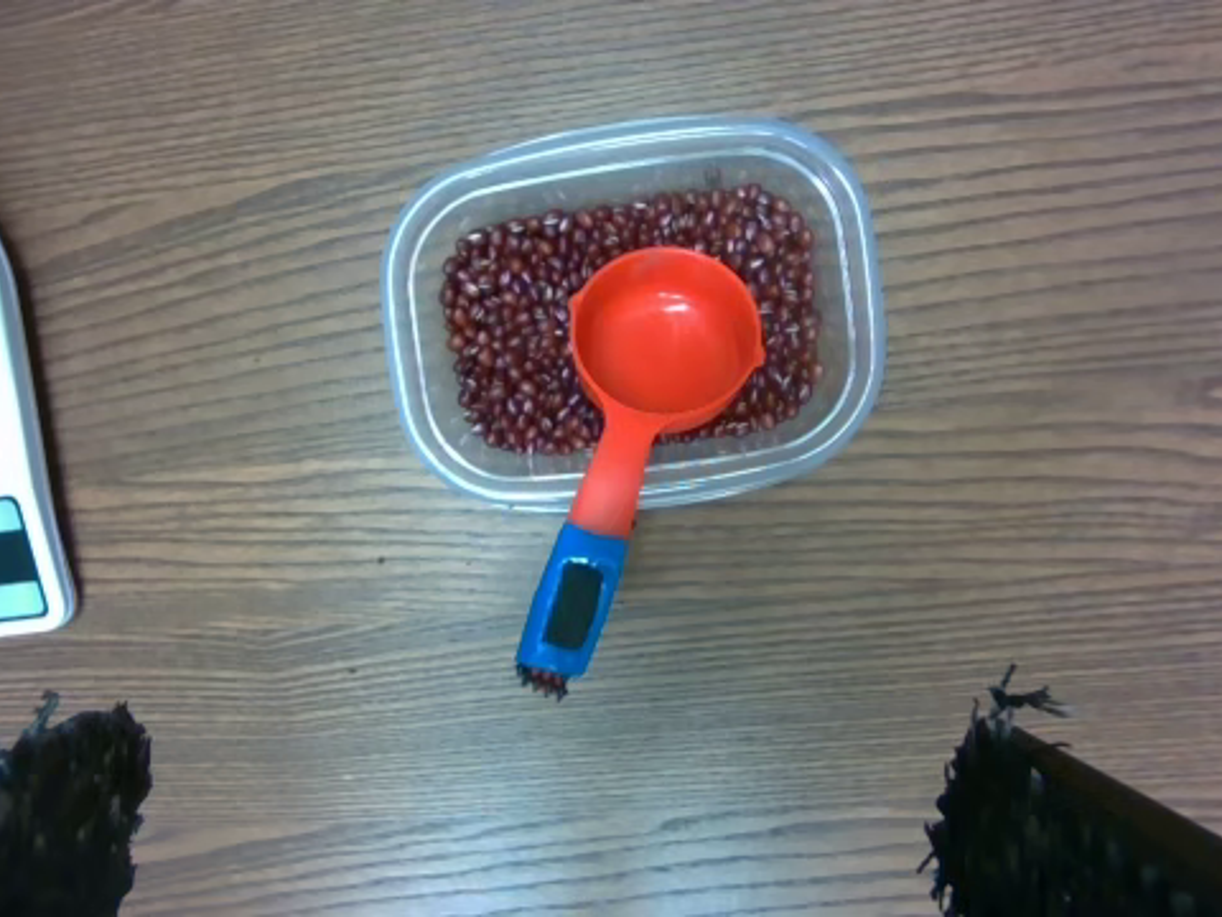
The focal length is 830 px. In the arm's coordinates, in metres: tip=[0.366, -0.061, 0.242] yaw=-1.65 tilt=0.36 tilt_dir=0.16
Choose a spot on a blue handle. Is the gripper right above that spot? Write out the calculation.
Blue handle: at (571, 607)
Where the gripper would land: (606, 524)
Offset right in the image: about -0.010 m
Offset up in the image: about -0.025 m
Image right, in the arm's axes = (cos(yaw), sin(yaw)) = (cos(-1.65), sin(-1.65)) = (-0.079, -0.997)
Image up, in the arm's axes = (-sin(yaw), cos(yaw)) = (0.997, -0.079)
Move = offset right * image right + offset up * image up = -0.010 * (-0.079, -0.997) + (-0.025) * (0.997, -0.079) = (-0.024, 0.012) m
Target = tip + move = (0.366, -0.061) + (-0.024, 0.012) = (0.342, -0.049) m
Length of the move = sqrt((-0.024)^2 + 0.012^2) = 0.027 m
Lined up (within 0.02 m)? 0.027 >= 0.02, so no
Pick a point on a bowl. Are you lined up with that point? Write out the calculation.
Bowl: at (617, 164)
Where the gripper would land: (606, 524)
Offset right in the image: about 0.002 m
Offset up in the image: about 0.115 m
Image right, in the arm's axes = (cos(yaw), sin(yaw)) = (cos(-1.65), sin(-1.65)) = (-0.079, -0.997)
Image up, in the arm's axes = (-sin(yaw), cos(yaw)) = (0.997, -0.079)
Move = offset right * image right + offset up * image up = 0.002 * (-0.079, -0.997) + 0.115 * (0.997, -0.079) = (0.114, -0.011) m
Target = tip + move = (0.366, -0.061) + (0.114, -0.011) = (0.480, -0.072) m
Length of the move = sqrt(0.114^2 + (-0.011)^2) = 0.115 m
Lined up (within 0.02 m)? 0.115 >= 0.02, so no
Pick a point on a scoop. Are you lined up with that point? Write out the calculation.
Scoop: at (668, 319)
Where the gripper would land: (606, 524)
Offset right in the image: about 0.020 m
Offset up in the image: about 0.067 m
Image right, in the arm's axes = (cos(yaw), sin(yaw)) = (cos(-1.65), sin(-1.65)) = (-0.079, -0.997)
Image up, in the arm's axes = (-sin(yaw), cos(yaw)) = (0.997, -0.079)
Move = offset right * image right + offset up * image up = 0.020 * (-0.079, -0.997) + 0.067 * (0.997, -0.079) = (0.065, -0.025) m
Target = tip + move = (0.366, -0.061) + (0.065, -0.025) = (0.431, -0.086) m
Length of the move = sqrt(0.065^2 + (-0.025)^2) = 0.070 m
Lined up (within 0.02 m)? 0.070 >= 0.02, so no
